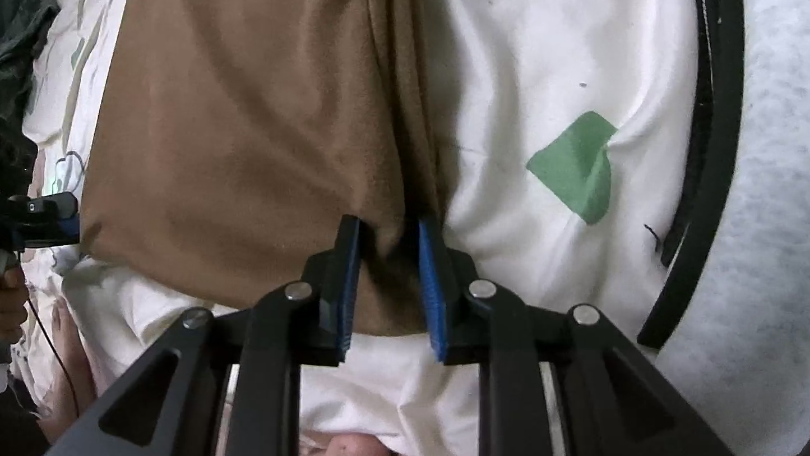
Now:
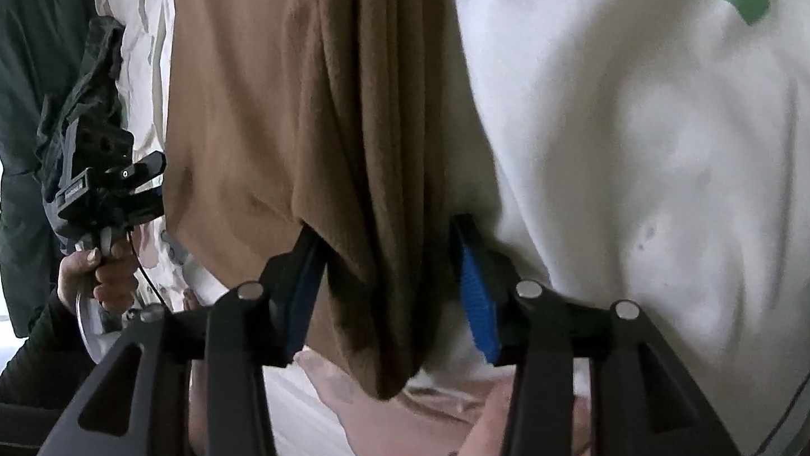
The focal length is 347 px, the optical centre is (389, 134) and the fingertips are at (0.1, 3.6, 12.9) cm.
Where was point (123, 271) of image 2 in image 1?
[15, 302]
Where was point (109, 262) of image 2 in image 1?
[2, 289]
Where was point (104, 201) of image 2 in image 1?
[5, 224]
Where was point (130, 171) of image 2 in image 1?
[37, 206]
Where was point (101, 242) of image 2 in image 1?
out of view
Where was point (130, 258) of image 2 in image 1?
[23, 289]
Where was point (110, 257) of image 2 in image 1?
[4, 284]
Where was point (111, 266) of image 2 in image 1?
[5, 294]
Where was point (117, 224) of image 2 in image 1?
[14, 248]
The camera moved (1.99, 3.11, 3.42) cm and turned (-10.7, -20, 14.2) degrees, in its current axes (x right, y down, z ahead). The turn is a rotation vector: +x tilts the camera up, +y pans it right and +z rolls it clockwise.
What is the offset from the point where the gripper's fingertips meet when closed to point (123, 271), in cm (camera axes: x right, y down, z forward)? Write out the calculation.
In image 1: (15, 302)
Lens distortion: too large to triangulate
Depth by eye ≈ 22.0 cm
Right of the camera ≈ -23.5 cm
Down from the camera ≈ 12.0 cm
Offset = (right, down, depth) - fingertips = (-23.5, 12.0, 22.0) - (0.1, 3.6, 12.9) = (-23.6, 8.4, 9.1) cm
Between the fingers? no
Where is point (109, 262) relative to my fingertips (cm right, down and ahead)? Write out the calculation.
In image 1: (2, 289)
Lens distortion: too large to triangulate
Depth by eye ≈ 21.0 cm
Right of the camera ≈ -24.2 cm
Down from the camera ≈ 11.0 cm
Offset = (right, down, depth) - fingertips = (-24.2, 11.0, 21.0) - (0.1, 3.6, 12.9) = (-24.3, 7.4, 8.1) cm
Between the fingers? no
